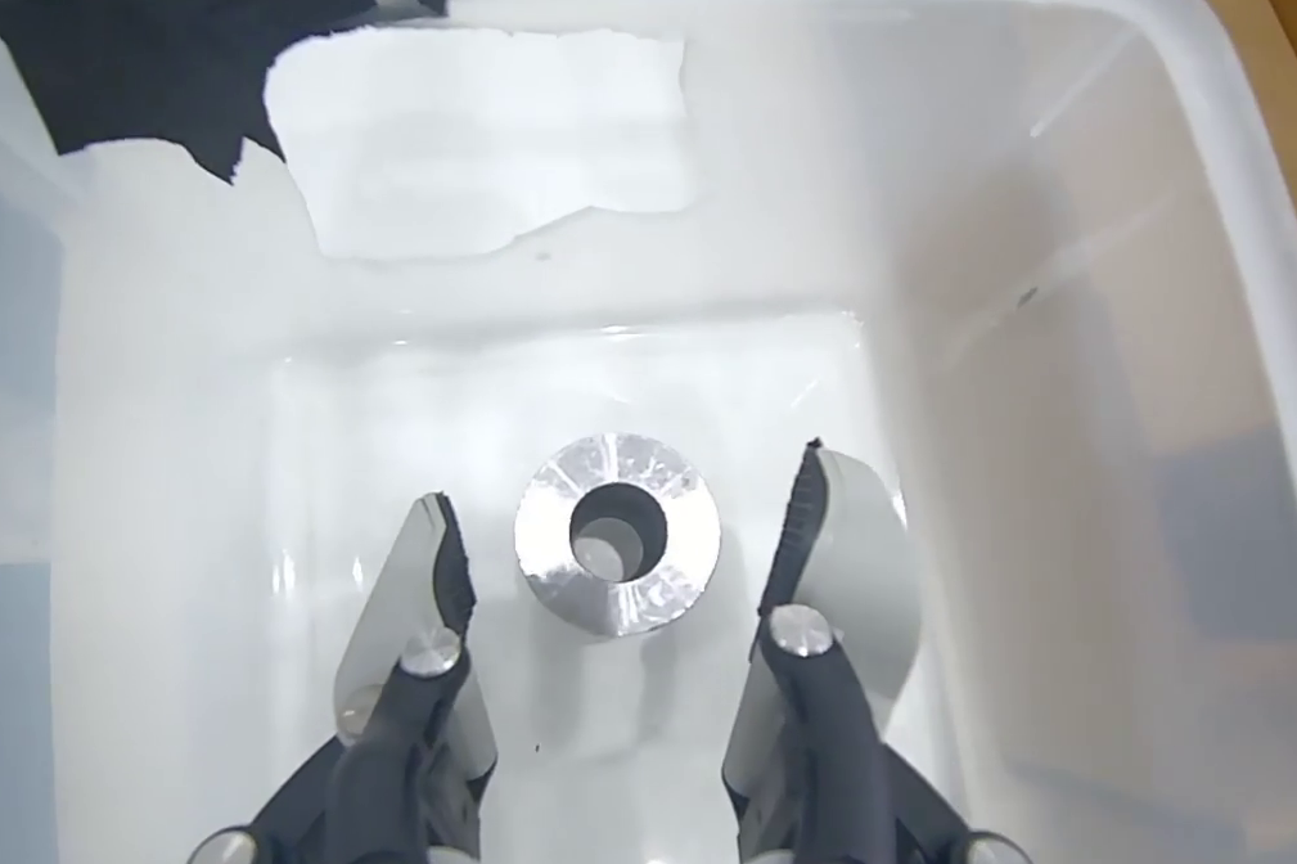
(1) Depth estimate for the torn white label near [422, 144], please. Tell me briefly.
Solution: Maybe 10.5 cm.
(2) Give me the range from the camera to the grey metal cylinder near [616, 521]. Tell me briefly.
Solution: Roughly 12.0 cm.
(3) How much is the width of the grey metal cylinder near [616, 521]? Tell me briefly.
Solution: Something like 3.8 cm.
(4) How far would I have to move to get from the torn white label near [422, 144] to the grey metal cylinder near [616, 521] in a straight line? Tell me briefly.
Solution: Estimated: 7.5 cm.
